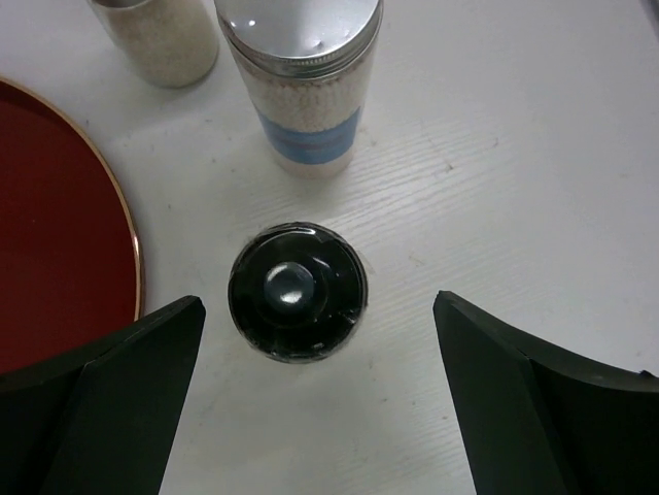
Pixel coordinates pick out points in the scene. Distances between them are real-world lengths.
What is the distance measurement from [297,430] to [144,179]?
0.199m

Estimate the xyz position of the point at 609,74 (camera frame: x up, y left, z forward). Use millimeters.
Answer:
(128, -202, 291)

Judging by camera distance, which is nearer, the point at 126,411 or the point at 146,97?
the point at 126,411

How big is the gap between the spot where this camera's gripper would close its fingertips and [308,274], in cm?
1.5

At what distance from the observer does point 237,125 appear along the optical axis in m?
0.284

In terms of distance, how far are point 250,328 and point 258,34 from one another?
107 millimetres

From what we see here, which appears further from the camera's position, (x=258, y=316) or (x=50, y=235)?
(x=50, y=235)

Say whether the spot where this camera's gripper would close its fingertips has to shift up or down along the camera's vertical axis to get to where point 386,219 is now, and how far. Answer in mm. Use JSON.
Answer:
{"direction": "up", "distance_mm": 41}

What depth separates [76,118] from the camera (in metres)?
0.284

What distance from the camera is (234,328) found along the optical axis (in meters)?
0.271

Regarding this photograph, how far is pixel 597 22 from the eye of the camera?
294mm

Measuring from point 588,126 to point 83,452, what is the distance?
1.108 feet

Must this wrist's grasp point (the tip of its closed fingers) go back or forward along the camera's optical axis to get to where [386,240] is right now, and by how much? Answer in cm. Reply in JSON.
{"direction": "forward", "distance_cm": 12.8}

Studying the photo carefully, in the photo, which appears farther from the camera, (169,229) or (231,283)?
(169,229)

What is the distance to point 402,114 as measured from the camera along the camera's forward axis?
11.26 inches

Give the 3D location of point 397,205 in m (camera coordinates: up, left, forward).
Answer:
(0.031, -0.046, 0.280)

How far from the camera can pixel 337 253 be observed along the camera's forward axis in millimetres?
165

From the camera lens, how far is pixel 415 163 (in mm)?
283

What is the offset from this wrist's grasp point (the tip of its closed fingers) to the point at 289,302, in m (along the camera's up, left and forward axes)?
(-0.001, 0.011, 0.007)

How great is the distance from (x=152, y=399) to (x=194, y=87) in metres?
0.243

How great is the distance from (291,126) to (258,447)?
203 millimetres

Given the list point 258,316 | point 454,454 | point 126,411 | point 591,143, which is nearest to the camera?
point 126,411

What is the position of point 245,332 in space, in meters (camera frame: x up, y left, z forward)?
(-0.033, 0.034, 0.163)

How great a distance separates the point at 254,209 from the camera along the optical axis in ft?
0.914

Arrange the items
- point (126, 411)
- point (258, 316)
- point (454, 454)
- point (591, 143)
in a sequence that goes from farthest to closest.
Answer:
point (591, 143), point (454, 454), point (258, 316), point (126, 411)

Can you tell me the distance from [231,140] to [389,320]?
0.543 ft

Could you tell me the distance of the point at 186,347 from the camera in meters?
0.131
